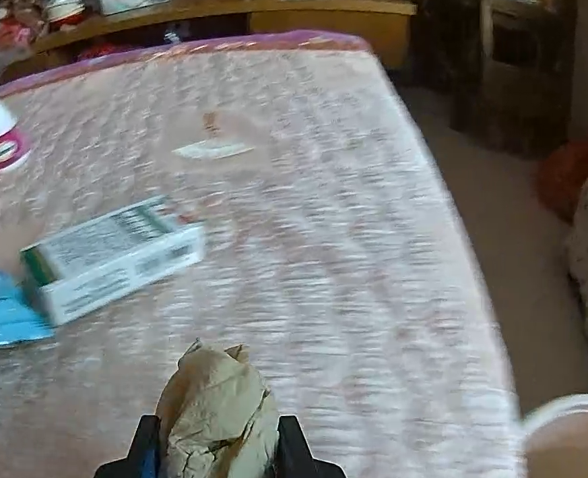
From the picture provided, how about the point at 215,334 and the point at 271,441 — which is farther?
the point at 215,334

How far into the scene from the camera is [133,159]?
1.198 ft

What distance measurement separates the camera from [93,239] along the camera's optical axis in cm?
22.3

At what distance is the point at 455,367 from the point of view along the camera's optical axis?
0.204 m

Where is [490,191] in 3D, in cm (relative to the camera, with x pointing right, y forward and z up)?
(56.6, 110.1, 15.6)

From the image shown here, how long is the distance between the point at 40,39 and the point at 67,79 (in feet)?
2.952

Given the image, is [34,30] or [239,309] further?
[34,30]

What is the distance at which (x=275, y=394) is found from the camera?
19.3 cm

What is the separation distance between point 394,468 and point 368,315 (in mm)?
88

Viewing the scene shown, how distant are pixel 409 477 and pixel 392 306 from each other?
9.9 centimetres

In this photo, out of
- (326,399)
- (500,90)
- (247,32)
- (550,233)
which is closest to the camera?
(326,399)

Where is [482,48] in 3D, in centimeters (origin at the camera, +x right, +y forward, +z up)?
(59.4, 108.8, 59.9)

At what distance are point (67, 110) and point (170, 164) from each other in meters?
0.253

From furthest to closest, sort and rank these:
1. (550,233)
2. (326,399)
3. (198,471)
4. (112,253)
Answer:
(550,233) → (112,253) → (326,399) → (198,471)

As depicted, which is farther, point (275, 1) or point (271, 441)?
point (275, 1)

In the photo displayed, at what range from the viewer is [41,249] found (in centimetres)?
20.9

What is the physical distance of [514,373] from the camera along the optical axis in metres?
0.694

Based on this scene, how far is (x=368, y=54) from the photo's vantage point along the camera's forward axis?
1.910 ft

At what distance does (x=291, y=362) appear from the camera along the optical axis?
0.206 meters

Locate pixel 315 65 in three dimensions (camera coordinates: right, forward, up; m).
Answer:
(0.038, 0.537, 0.239)

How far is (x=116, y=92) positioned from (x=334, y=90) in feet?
0.939

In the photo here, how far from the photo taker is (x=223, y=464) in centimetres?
9.7

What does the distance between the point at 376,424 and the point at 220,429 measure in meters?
0.108
